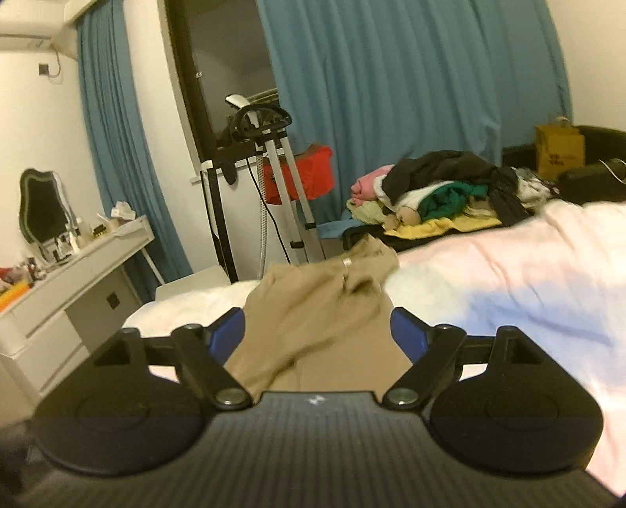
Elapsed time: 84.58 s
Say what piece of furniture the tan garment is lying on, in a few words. On the bed.
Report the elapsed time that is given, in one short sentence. The elapsed time is 84.58 s.
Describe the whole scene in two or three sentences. A bedroom is seen from behind a dark two-jawed gripper, with a tan garment lying on a bed with pale pink, white and blue bedding. A heap of mixed clothes sits toward the back in front of blue curtains, near a metal-framed stand with a red item on it. On the left is a white vanity table with a dark-framed mirror and small items on top.
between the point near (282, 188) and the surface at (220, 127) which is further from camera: The surface at (220, 127)
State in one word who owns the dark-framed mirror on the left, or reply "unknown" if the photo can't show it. Unknown
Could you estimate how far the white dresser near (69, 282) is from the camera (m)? 0.958 m
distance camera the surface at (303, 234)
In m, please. 1.179 m
